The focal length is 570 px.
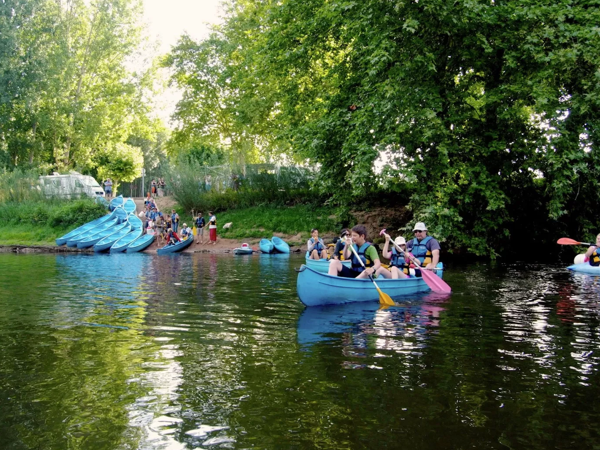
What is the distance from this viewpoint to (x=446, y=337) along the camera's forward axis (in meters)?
7.89

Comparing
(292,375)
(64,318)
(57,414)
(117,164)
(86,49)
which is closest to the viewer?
(57,414)

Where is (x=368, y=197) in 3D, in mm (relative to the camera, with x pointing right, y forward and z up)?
(3230, 26813, 1300)

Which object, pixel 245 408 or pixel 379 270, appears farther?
pixel 379 270

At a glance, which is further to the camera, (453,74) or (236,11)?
(236,11)

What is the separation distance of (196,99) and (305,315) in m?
30.4

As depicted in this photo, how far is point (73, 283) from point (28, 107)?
31.2 m

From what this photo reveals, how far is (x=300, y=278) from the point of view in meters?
9.95

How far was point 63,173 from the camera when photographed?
139ft

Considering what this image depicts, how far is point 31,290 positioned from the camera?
12.9 meters

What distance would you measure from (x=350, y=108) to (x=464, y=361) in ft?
47.9

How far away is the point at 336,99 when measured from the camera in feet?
68.4

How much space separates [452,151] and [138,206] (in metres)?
28.7

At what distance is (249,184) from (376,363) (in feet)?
90.1

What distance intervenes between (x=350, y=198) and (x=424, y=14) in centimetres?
748

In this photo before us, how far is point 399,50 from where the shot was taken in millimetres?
17235

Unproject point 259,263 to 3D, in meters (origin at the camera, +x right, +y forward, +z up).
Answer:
(-1.49, 20.84, -1.43)

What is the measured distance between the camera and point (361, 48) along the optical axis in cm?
1821

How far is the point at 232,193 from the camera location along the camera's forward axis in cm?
3345

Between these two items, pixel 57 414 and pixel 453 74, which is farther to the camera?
pixel 453 74

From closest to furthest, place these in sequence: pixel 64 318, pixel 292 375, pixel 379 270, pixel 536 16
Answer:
pixel 292 375 → pixel 64 318 → pixel 379 270 → pixel 536 16

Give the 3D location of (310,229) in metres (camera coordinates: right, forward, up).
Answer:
(0.51, 28.17, -0.24)

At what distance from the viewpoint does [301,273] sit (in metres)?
9.99
